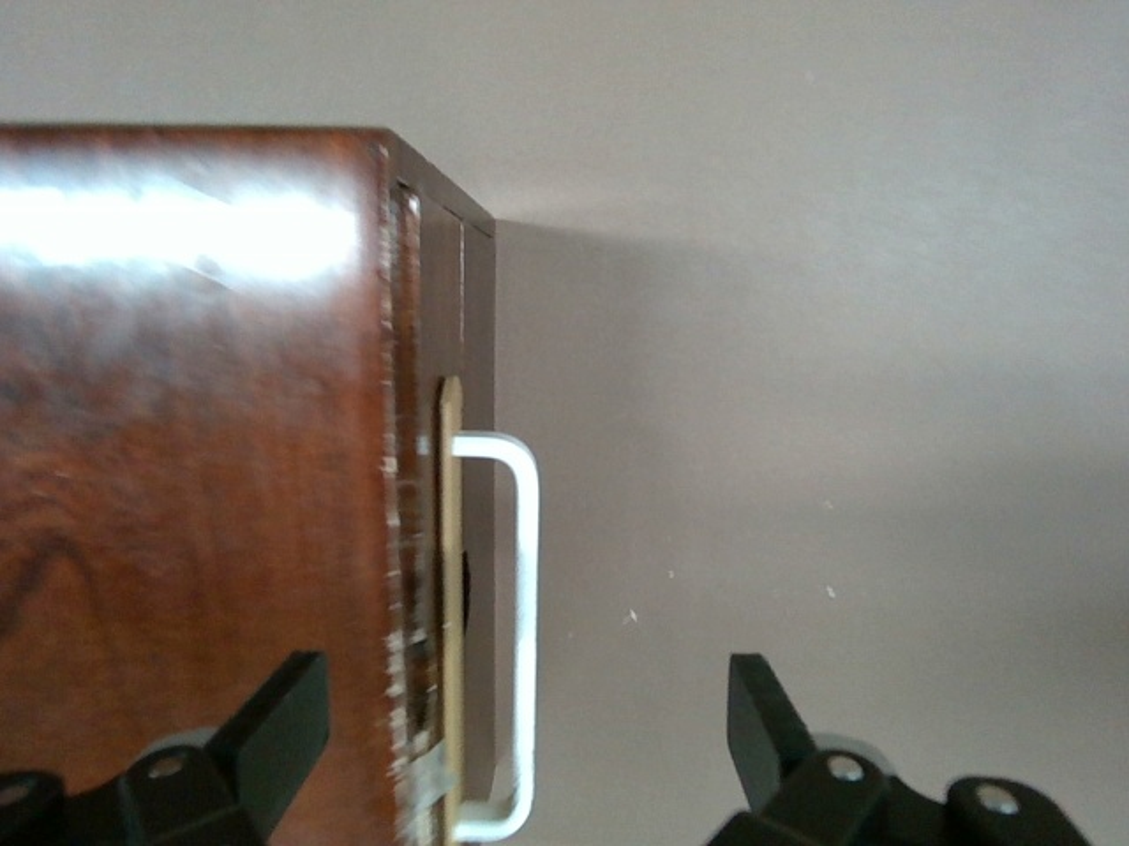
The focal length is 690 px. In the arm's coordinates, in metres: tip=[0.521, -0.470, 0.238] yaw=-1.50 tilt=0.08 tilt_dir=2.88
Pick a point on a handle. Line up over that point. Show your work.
Handle: at (484, 820)
Where the gripper would land: (563, 469)
Offset right in the image ≈ -0.025 m
Offset up in the image ≈ -0.094 m
Image right, in the arm's axes = (cos(yaw), sin(yaw)) = (cos(-1.50), sin(-1.50)) = (0.071, -0.997)
Image up, in the arm's axes = (-sin(yaw), cos(yaw)) = (0.997, 0.071)
Move = offset right · image right + offset up · image up = -0.025 · (0.071, -0.997) + (-0.094) · (0.997, 0.071) = (-0.095, 0.018) m
New position = tip + move = (0.521, -0.470) + (-0.095, 0.018) = (0.426, -0.452) m
Length of the move = √((-0.095)² + 0.018²) = 0.097 m
Already lined up (within 0.02 m)? 0.097 ≥ 0.02, so no
